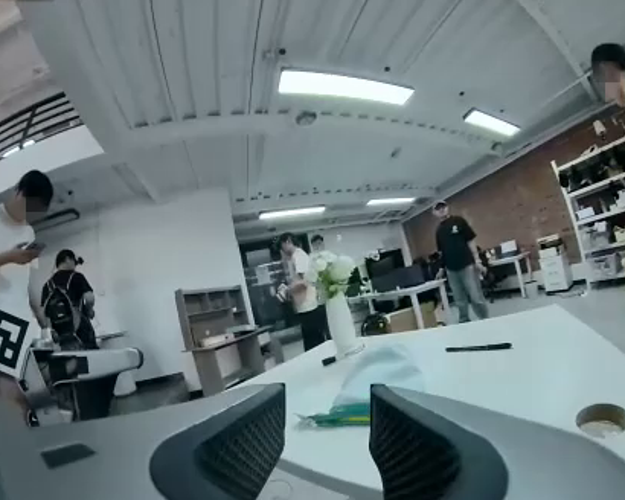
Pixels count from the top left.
If I'm looking through this camera, how far away is the pouch near (x=366, y=375)? I need it in metres.
Roughly 0.35 m
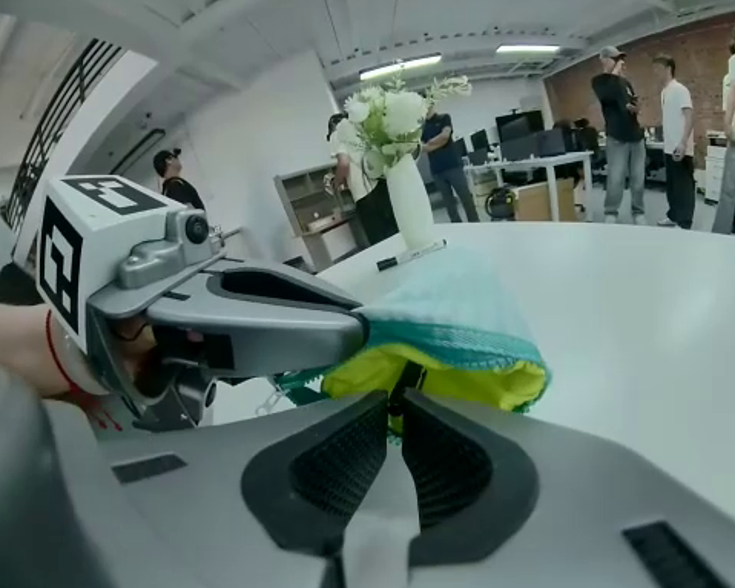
If I'm looking through this camera, how far away is the surface at (x=574, y=287)? I need it in metres.
Roughly 0.20 m
